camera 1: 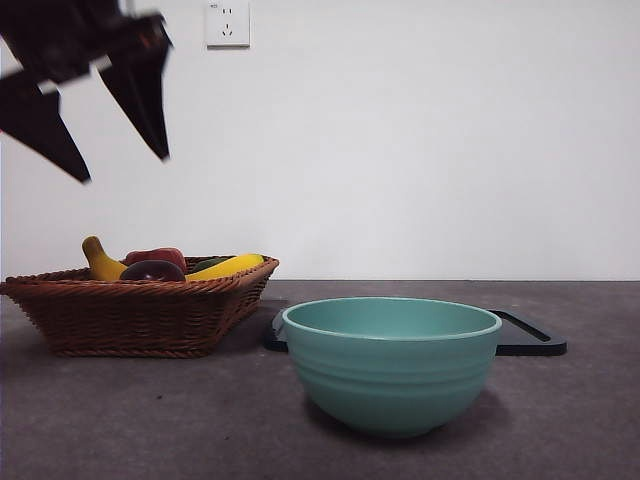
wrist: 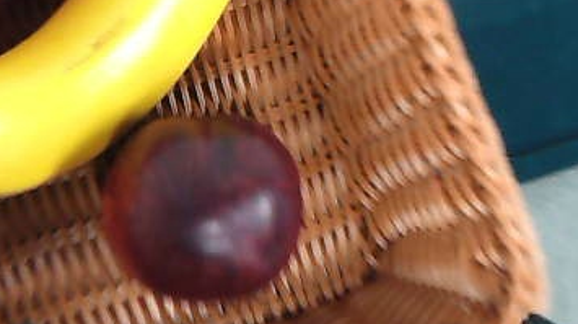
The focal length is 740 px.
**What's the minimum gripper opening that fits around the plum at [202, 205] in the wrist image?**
5.9 centimetres

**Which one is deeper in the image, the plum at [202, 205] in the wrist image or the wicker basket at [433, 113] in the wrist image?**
the wicker basket

